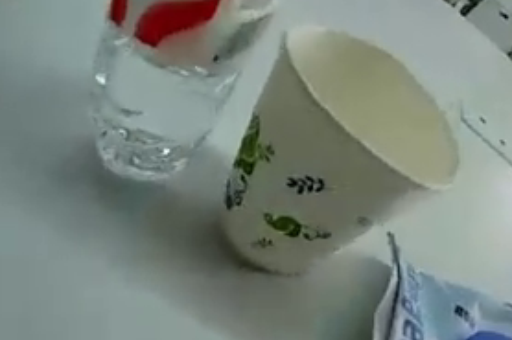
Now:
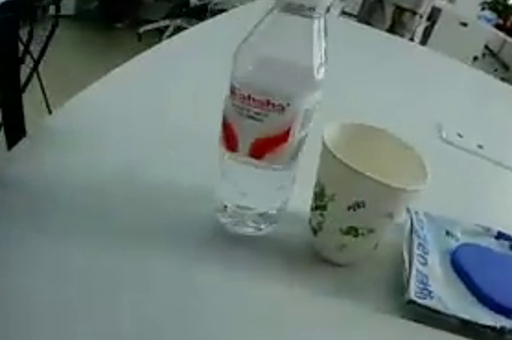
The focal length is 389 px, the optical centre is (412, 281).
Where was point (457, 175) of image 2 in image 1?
[467, 169]
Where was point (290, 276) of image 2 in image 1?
[168, 271]
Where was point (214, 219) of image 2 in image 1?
[91, 142]
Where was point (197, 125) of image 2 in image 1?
hidden
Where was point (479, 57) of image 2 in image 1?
[509, 53]
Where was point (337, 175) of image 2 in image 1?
[292, 116]
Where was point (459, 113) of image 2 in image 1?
[485, 95]
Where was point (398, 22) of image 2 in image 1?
out of view
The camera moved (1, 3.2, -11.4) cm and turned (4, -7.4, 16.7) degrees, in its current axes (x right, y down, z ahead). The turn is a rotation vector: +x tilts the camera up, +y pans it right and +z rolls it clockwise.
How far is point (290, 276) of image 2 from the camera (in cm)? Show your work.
In image 1: (168, 271)
Lens distortion: too large to triangulate
Depth ≈ 24.7 cm
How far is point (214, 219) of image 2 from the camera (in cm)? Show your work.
In image 1: (91, 142)
Lens distortion: too large to triangulate
Depth ≈ 24.9 cm
